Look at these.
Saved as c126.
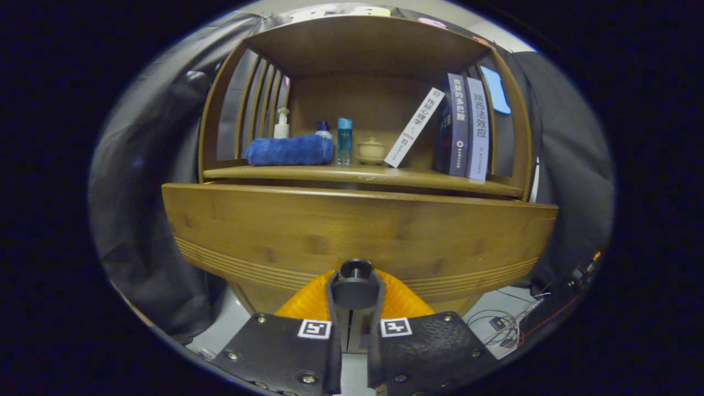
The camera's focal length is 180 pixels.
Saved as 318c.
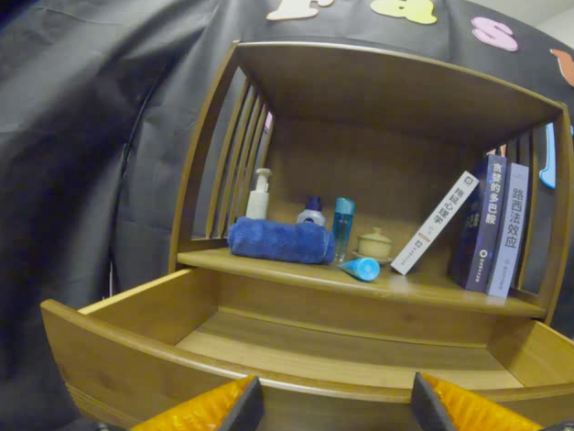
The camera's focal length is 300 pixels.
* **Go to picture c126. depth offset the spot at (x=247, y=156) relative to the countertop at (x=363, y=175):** 7.7 centimeters
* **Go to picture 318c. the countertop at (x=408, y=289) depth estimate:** 36.0 centimeters
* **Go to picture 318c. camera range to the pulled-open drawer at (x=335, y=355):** 35.5 centimeters
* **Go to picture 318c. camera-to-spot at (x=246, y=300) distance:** 45.5 centimeters
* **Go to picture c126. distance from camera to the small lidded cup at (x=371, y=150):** 42.3 centimeters
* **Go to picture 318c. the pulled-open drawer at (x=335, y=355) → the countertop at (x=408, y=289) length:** 14.4 centimeters
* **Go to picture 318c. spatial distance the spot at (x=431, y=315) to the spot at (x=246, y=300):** 29.4 centimeters
